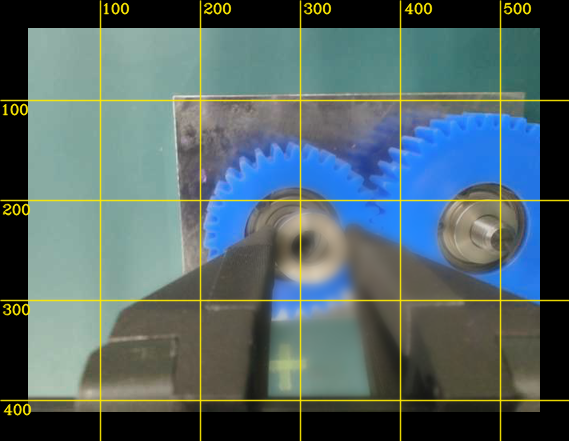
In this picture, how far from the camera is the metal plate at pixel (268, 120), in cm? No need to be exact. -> Approx. 21 cm.
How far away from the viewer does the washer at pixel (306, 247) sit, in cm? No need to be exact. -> Approx. 17 cm.
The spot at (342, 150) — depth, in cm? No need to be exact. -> Approx. 22 cm.
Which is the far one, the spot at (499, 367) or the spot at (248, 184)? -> The spot at (248, 184).
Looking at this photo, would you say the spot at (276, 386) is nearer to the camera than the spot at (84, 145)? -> No.
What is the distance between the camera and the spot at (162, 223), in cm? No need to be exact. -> Approx. 24 cm.
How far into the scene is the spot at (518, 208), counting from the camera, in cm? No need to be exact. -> Approx. 19 cm.
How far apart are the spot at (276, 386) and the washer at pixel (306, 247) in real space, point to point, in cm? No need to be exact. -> Approx. 13 cm.
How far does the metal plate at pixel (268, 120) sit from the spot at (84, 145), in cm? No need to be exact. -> Approx. 9 cm.
